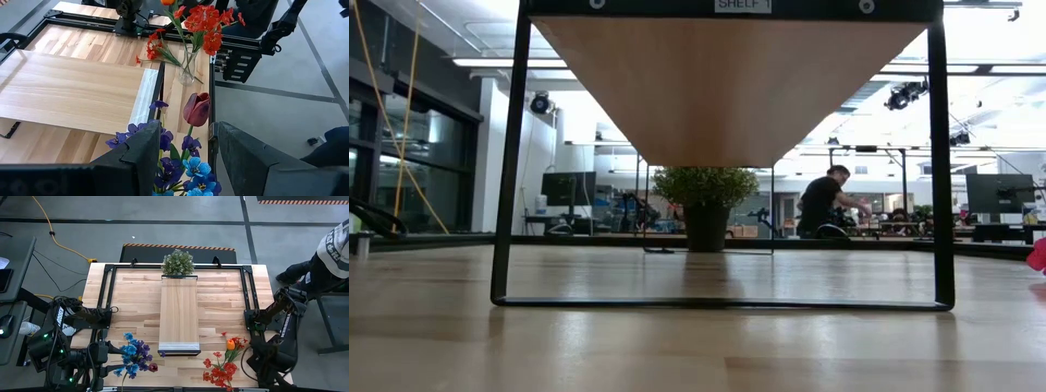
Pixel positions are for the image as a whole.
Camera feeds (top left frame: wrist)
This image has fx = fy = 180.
Input: Is the surface at (301,29) nearer the camera than the surface at (175,87), or is it the reverse?
Output: The surface at (175,87)
Input: Is the surface at (288,68) nearer the camera than the surface at (25,162), or is it the reverse?
Output: The surface at (25,162)
Input: Is the surface at (59,12) nearer the camera than the surface at (324,37), or is it the reverse?
Output: The surface at (59,12)
Input: Calculate the distance from the surface at (324,108) to the surface at (59,12). Report lengths in feet.
Output: 7.5 ft
Input: Please determine how far apart the surface at (25,162) and the surface at (175,87) are. Report lengths in feet.
Output: 1.6 ft
Input: Depth to the surface at (324,108), please. Report lengths in feet.
Output: 5.7 ft
